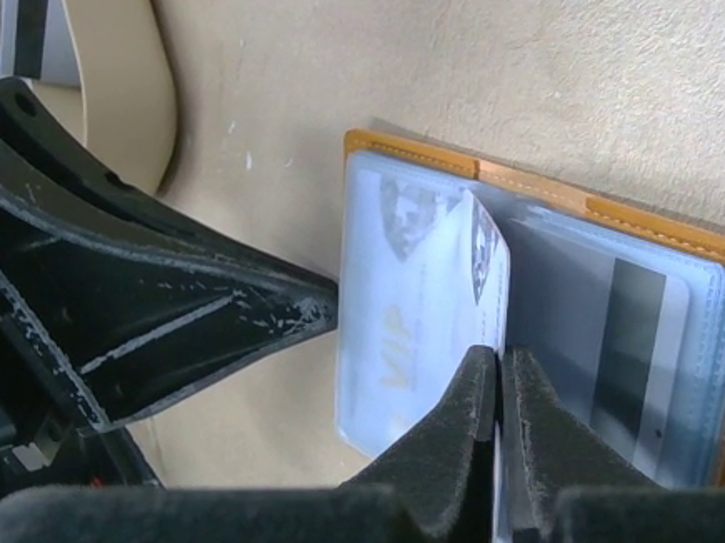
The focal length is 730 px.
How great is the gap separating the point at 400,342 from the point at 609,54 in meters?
0.097

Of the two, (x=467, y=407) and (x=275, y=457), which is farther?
(x=275, y=457)

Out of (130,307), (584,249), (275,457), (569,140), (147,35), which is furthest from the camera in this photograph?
(147,35)

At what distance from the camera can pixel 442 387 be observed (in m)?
0.191

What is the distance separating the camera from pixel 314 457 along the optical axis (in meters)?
0.294

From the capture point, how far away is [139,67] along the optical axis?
36.3cm

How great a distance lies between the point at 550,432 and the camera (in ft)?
0.304

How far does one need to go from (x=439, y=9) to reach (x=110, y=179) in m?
0.118

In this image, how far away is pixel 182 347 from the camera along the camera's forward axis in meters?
0.242

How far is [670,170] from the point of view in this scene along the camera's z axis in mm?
138

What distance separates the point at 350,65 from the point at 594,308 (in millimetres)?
134

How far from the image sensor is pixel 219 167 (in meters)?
0.345

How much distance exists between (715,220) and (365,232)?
0.350 ft

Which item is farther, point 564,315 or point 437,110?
point 437,110

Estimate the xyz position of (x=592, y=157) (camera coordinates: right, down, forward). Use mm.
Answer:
(51, -26, 156)

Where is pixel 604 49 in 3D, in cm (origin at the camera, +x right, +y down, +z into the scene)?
(5.2, -4.8, 15.0)

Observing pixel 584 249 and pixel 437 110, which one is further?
pixel 437 110

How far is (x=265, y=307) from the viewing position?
23.9 centimetres

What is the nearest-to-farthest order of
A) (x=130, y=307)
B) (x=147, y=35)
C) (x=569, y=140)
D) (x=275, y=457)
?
1. (x=569, y=140)
2. (x=130, y=307)
3. (x=275, y=457)
4. (x=147, y=35)

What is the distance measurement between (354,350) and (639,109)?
0.117m

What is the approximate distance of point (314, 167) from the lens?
0.268 m

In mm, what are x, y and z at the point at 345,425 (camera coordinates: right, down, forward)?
(-4, 49, 235)
